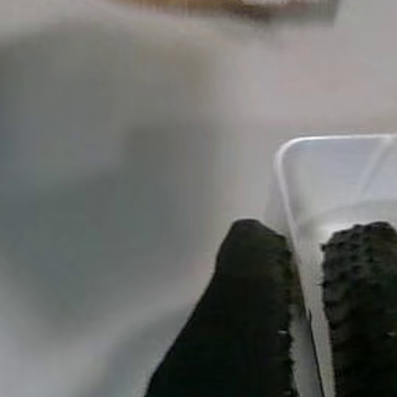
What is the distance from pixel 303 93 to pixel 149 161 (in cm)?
5.0

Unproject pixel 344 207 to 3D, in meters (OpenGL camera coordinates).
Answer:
(0.037, -0.002, -0.142)

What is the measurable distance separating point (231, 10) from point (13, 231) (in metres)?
0.101

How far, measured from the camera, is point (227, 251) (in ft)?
0.299

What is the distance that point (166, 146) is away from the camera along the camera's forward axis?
162mm

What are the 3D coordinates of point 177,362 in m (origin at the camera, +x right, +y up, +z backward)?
(-0.002, -0.019, -0.067)

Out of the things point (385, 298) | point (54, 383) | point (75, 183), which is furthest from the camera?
point (75, 183)

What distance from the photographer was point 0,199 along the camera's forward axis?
6.17 inches

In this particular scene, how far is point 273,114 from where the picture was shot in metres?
0.164

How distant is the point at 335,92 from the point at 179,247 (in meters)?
0.069

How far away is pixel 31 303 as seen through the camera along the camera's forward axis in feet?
0.456

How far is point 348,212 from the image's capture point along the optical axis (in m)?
0.141

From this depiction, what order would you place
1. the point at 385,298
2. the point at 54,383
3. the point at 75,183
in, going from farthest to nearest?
the point at 75,183
the point at 54,383
the point at 385,298

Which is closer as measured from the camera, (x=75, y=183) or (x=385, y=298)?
(x=385, y=298)

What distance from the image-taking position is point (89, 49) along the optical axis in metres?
0.189

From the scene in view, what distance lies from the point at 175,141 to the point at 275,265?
0.087 meters

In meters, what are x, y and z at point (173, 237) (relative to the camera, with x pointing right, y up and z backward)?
(-0.006, -0.010, -0.143)

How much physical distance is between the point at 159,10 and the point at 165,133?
0.178 feet

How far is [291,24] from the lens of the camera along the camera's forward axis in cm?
18.8

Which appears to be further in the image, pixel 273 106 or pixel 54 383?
pixel 273 106

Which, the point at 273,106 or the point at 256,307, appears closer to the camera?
the point at 256,307

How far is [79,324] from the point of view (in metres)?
0.134

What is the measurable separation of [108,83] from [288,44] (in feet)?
0.190
